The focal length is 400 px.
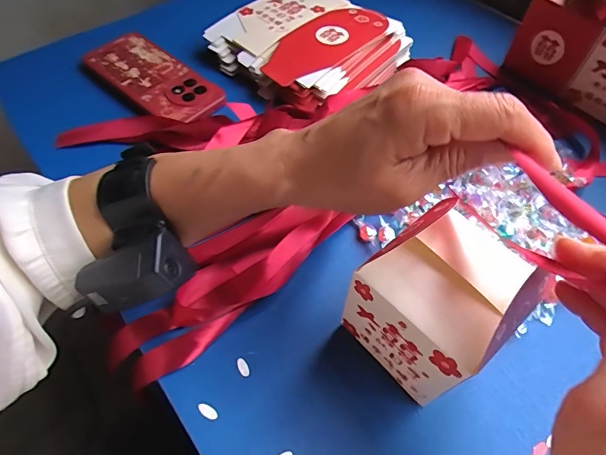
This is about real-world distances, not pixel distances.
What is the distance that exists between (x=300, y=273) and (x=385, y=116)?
0.573 ft

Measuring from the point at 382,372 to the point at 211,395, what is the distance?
0.119 m

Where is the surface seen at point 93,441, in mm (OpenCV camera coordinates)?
(-238, 243, 453)

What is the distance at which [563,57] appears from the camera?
0.433m

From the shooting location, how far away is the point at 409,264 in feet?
0.750

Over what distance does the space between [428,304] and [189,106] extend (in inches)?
12.53

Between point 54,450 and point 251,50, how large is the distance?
47.9cm

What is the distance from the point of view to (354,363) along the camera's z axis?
0.943 ft

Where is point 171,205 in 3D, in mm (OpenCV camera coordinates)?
(-77, -13, 232)

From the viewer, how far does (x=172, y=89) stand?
424 mm

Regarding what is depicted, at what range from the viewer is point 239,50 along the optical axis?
44.4cm

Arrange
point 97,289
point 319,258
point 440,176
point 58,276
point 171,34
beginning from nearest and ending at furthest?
point 440,176, point 97,289, point 58,276, point 319,258, point 171,34

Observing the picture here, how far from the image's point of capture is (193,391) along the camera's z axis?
0.865ft

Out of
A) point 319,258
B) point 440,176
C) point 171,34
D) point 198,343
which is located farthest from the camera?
point 171,34

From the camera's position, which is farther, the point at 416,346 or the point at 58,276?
the point at 58,276

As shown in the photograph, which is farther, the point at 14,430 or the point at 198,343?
the point at 14,430

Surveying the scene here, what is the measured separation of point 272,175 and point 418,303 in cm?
10.6

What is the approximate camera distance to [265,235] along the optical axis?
319 millimetres

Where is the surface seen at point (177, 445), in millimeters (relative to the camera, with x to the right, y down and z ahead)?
(-159, 276, 504)

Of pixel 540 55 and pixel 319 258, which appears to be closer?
pixel 319 258

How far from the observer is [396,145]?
0.572 ft

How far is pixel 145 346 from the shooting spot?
27.7 centimetres

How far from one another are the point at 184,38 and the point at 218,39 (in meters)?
0.174
